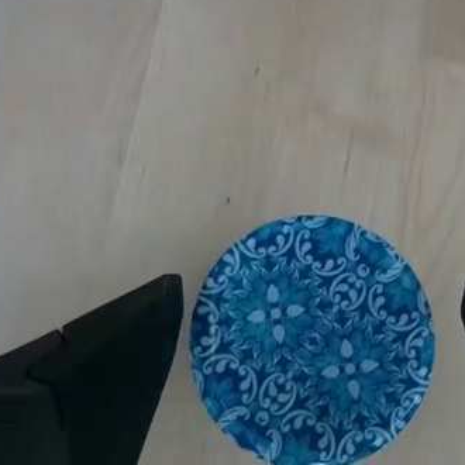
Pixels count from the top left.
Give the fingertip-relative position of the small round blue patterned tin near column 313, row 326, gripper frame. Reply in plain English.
2 millimetres to the left, 9 millimetres down and 0 millimetres forward, relative to the hand.

